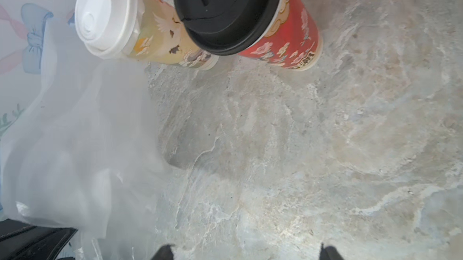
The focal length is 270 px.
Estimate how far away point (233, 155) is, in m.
0.39
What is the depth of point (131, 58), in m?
0.31
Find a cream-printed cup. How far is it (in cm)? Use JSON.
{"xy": [130, 25], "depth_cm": 26.8}
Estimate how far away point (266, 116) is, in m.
0.37
